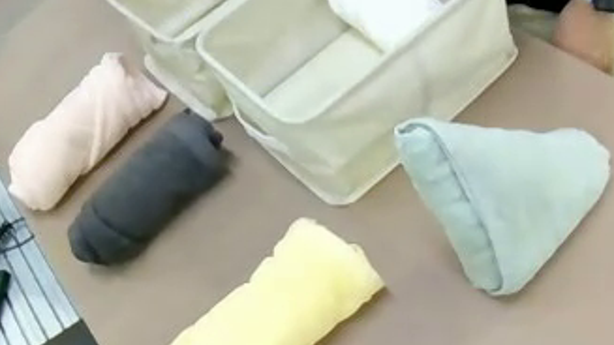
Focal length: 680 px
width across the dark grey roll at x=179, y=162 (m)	0.08
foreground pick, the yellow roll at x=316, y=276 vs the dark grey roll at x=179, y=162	yellow roll
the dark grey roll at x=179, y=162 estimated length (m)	0.21
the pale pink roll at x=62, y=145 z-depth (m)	0.84
